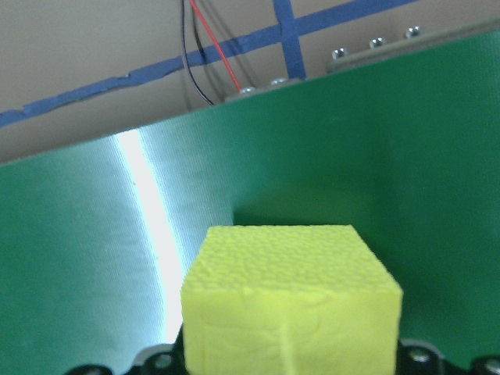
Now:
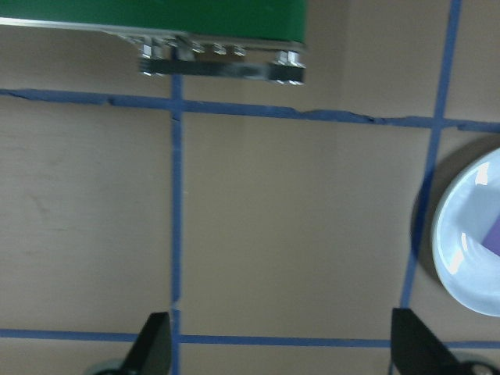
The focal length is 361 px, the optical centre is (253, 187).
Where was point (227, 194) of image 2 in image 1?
out of view
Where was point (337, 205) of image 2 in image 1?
out of view
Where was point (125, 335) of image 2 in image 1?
out of view
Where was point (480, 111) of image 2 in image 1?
out of view
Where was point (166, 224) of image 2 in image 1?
out of view
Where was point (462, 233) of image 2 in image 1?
out of view
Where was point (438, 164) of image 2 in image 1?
out of view
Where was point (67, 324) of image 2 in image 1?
out of view
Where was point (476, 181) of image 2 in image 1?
out of view
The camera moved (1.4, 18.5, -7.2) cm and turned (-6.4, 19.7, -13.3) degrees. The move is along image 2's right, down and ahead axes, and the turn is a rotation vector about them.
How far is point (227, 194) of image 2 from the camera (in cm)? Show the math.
In image 1: out of view, so can't triangulate
Depth ≈ 35.3 cm
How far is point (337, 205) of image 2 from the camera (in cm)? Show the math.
In image 1: out of view, so can't triangulate
Depth ≈ 36.2 cm
